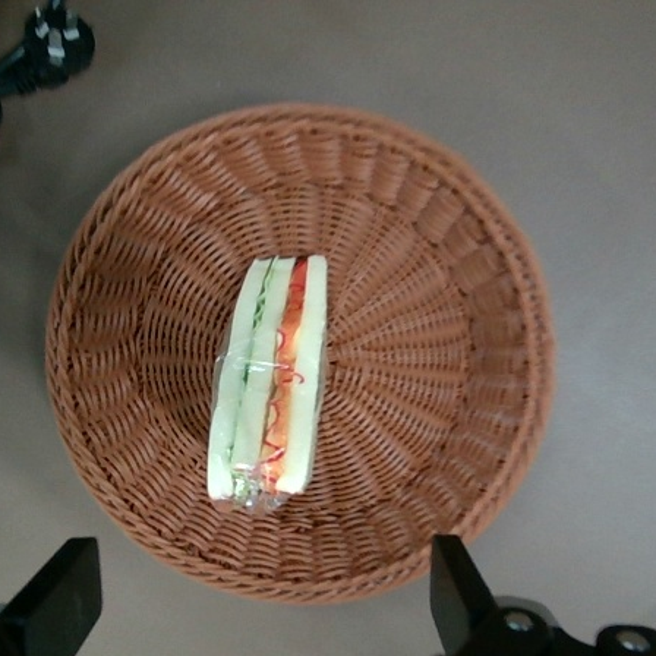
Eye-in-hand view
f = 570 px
Input: For a two-finger grasp, how wide is the basket near (453, 220), in meters? Roughly is fine.
Output: I'd put it at 0.29 metres.
Input: Any idea how wide the sandwich near (265, 381) is, in meters? Roughly is fine.
Output: Maybe 0.06 metres.
Input: In three-dimensional space, how far apart are the sandwich near (265, 381) and the basket near (453, 220), in meters? Roughly is fine.
Output: 0.15 metres
